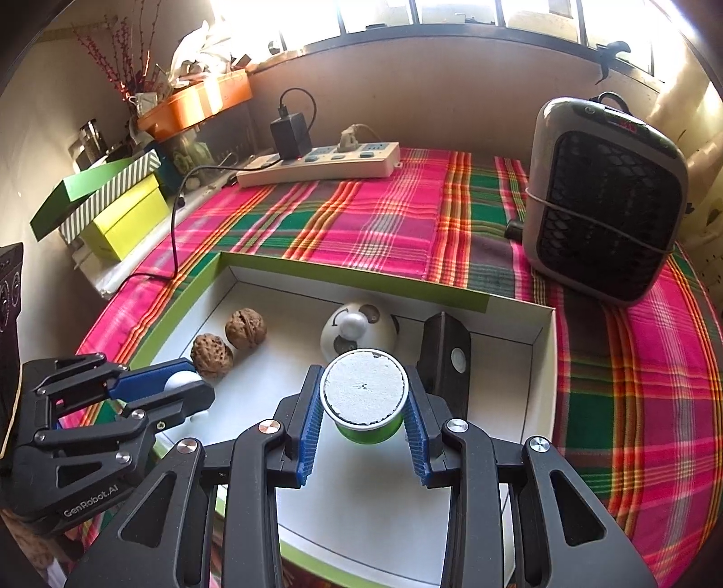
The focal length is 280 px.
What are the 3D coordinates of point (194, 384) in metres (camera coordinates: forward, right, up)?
(0.124, -0.087, -0.042)

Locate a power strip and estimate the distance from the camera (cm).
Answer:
(321,165), 33.1 cm

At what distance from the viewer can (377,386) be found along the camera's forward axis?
0.100m

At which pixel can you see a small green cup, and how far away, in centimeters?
(365, 398), 9.8 centimeters

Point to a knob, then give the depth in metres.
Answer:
(359, 335), 0.146 metres

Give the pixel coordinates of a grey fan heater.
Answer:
[606,199]

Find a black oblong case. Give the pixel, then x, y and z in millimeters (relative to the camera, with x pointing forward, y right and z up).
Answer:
(445, 358), at (122, 40, -25)

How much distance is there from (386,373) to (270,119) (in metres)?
0.610

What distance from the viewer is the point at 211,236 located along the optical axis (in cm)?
30.3

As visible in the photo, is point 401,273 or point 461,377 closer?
point 461,377

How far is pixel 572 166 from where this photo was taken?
0.109 m

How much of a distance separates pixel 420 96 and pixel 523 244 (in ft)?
1.154

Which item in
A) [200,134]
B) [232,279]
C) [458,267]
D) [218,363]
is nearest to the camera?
[218,363]

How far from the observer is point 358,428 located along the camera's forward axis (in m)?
0.091

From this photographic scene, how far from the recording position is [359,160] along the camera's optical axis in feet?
1.022

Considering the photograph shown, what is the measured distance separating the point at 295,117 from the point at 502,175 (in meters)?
0.289

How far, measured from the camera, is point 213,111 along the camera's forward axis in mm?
376

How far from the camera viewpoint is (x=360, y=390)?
0.100 meters

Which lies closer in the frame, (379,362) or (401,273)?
(379,362)

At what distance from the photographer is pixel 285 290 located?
205 mm

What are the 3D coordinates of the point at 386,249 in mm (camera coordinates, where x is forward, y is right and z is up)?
(223, 22, 44)

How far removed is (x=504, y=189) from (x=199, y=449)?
1.121 ft

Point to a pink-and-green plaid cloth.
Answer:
(362,222)
